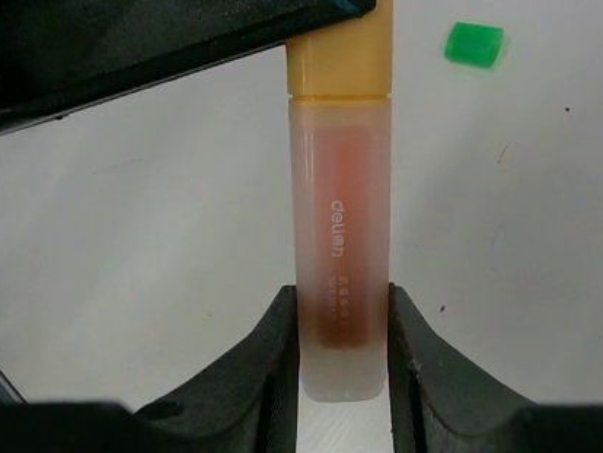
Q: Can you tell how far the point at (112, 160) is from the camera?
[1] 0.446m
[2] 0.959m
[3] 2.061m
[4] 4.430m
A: 1
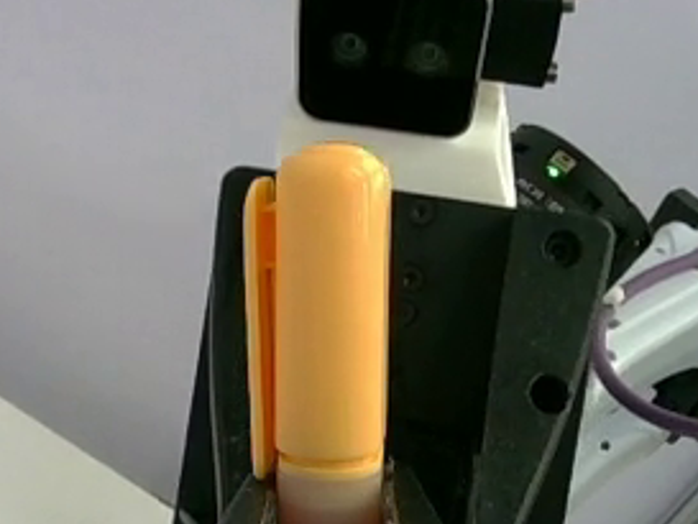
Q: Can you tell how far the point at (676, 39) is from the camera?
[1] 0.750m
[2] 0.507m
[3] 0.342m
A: 1
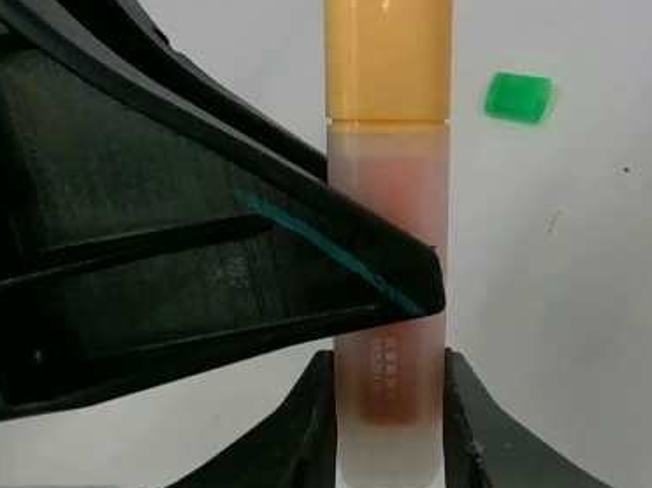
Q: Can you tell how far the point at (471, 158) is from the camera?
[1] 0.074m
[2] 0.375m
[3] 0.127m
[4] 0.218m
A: 2
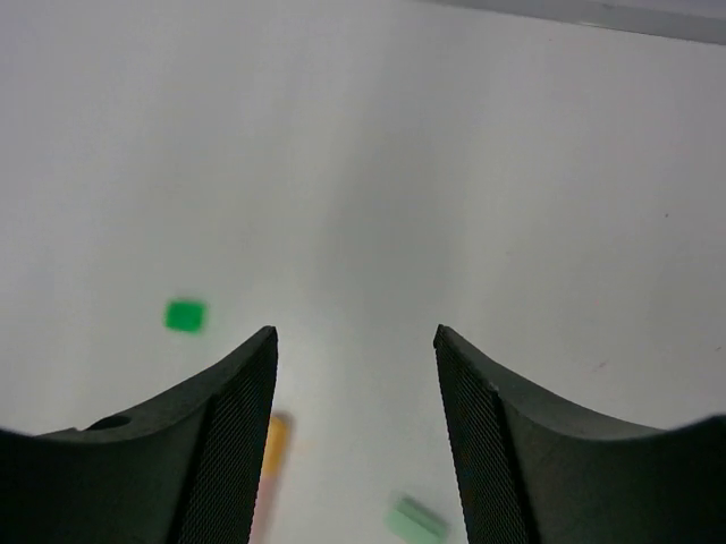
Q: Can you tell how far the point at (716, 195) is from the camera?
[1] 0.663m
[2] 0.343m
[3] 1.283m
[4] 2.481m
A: 2
